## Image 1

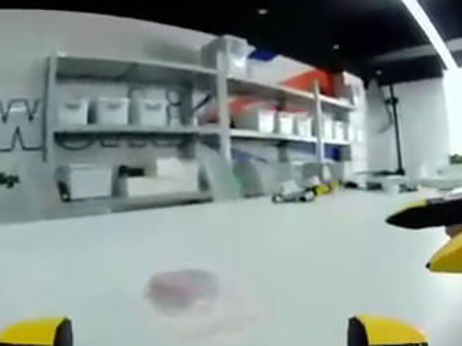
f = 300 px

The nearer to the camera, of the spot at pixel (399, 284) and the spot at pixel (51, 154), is the spot at pixel (399, 284).
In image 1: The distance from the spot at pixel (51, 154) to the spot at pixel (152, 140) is 1.3 metres.
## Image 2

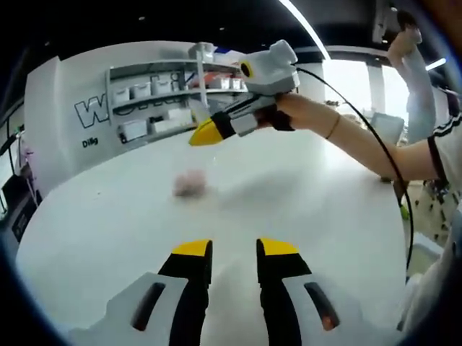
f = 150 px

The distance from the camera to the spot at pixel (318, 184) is 0.3 metres.
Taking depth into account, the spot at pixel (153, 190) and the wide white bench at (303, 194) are 0.3 metres apart.
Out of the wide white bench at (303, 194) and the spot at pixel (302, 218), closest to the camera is the spot at pixel (302, 218).
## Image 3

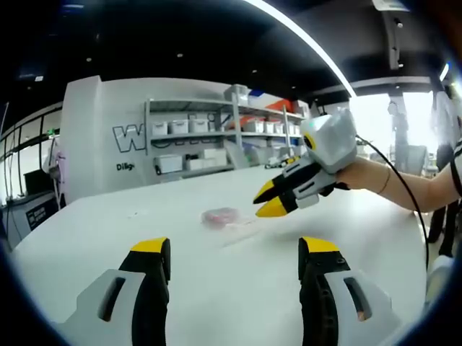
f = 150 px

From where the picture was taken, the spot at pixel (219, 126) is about 3.3 metres away.
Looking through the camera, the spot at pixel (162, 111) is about 2.6 metres away.
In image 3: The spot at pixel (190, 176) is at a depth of 2.5 metres.
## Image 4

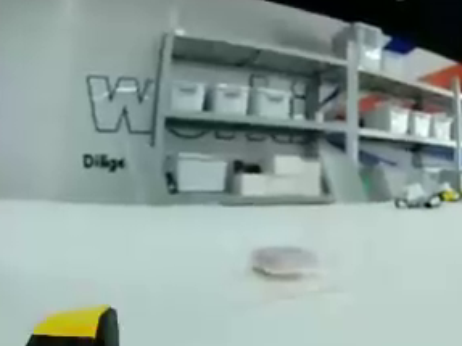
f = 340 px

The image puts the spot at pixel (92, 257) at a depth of 0.5 metres.
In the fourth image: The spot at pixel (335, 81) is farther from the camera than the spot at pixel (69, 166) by 0.6 metres.
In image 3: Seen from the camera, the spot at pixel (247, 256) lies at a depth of 0.2 metres.
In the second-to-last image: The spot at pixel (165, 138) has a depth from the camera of 2.3 metres.
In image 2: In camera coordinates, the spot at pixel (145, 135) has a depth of 2.2 metres.
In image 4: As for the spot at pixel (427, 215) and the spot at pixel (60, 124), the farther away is the spot at pixel (60, 124).
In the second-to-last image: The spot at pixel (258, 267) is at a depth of 0.2 metres.
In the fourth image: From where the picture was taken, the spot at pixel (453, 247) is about 0.5 metres away.
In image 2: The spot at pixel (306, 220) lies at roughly 0.2 metres from the camera.
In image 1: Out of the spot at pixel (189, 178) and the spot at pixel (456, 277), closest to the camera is the spot at pixel (456, 277).
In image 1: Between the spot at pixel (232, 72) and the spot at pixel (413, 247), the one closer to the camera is the spot at pixel (413, 247).
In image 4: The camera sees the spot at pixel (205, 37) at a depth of 2.6 metres.
